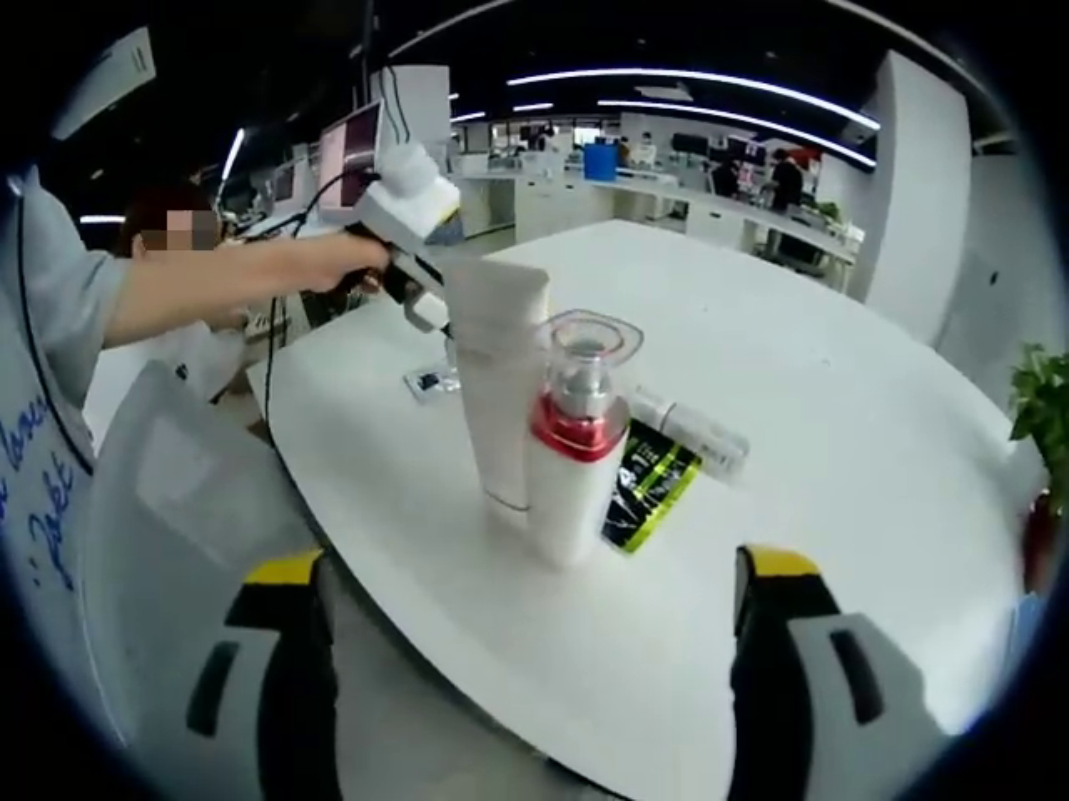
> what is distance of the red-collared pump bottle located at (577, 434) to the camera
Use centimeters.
13.9 centimeters.
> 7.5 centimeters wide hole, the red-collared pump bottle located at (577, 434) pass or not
Yes.
